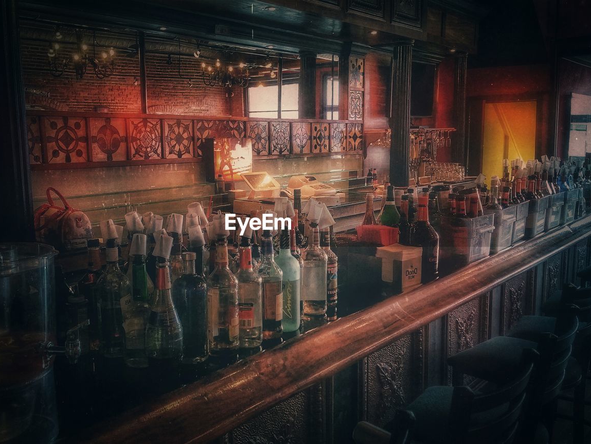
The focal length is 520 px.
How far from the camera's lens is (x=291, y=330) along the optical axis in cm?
150

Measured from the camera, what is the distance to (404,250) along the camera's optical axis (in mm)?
1900

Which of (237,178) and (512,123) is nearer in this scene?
(237,178)

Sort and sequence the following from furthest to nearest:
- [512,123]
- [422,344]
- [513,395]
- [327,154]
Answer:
[512,123] → [327,154] → [422,344] → [513,395]

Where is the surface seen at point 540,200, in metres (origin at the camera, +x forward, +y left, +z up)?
(2.85, -1.35, 0.12)

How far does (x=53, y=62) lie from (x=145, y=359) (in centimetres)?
851

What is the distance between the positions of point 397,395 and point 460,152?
6.99m

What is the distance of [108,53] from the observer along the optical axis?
8408 millimetres

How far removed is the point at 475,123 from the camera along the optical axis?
8473mm

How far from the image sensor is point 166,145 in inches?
183

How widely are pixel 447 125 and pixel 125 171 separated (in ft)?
18.5

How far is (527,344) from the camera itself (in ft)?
6.69

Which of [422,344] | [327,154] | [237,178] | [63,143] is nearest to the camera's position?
[422,344]

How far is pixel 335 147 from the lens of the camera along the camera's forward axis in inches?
256

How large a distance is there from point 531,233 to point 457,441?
199cm

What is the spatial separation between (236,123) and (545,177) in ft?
9.93

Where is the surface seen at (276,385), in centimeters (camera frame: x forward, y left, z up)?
(125, 5, -39)

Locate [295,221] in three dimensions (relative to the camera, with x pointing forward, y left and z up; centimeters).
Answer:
(168, 0, 0)

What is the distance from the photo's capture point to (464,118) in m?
8.31

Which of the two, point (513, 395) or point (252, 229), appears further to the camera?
point (252, 229)

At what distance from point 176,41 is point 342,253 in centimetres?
783

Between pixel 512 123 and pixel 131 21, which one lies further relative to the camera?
pixel 512 123

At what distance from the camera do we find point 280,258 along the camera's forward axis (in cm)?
154
